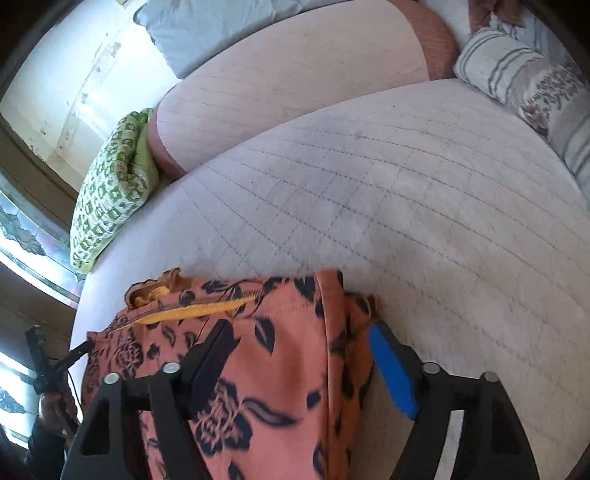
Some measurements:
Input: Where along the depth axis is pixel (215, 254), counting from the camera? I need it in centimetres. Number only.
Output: 27.4
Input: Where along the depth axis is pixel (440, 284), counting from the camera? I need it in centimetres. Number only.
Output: 14.7
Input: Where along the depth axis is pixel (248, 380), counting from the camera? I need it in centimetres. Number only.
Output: 13.3
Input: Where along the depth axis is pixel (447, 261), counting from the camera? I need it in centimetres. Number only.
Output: 15.2
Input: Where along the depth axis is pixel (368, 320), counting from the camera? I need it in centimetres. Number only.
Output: 14.1
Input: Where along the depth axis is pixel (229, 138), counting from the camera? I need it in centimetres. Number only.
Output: 43.6
